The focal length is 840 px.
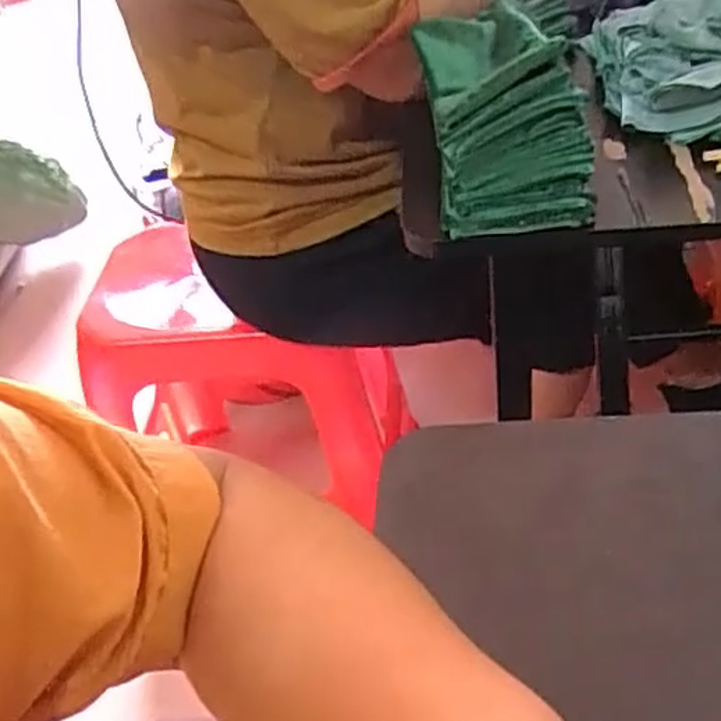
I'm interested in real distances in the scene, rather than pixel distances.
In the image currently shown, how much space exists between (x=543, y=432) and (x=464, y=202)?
0.20 meters

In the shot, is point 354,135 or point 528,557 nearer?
point 528,557

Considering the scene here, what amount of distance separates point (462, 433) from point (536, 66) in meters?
0.26

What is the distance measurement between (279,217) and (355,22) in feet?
0.68

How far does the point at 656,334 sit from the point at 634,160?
0.17 m

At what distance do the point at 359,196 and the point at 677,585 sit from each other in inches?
20.72

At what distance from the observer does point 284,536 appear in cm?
32.2

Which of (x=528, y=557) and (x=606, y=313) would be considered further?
(x=606, y=313)

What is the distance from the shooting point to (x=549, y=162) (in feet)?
1.80

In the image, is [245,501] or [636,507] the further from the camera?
[636,507]

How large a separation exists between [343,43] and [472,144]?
6.61 inches

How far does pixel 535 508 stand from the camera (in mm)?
391

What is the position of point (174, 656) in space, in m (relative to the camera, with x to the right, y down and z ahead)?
(-0.067, 0.109, 0.322)

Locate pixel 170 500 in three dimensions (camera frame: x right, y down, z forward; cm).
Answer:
(-6.6, 5.0, 31.4)

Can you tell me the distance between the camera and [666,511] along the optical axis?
15.15 inches

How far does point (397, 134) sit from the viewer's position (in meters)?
0.78

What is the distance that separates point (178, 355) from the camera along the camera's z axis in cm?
100.7

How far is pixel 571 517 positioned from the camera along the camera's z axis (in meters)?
0.39

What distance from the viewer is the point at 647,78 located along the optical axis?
2.100 ft

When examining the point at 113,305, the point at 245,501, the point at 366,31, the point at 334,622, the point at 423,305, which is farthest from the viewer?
the point at 113,305

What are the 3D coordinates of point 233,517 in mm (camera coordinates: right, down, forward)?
(-47, 60, 331)

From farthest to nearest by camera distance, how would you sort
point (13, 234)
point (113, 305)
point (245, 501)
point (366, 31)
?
point (13, 234), point (113, 305), point (366, 31), point (245, 501)

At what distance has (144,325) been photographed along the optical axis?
39.52 inches
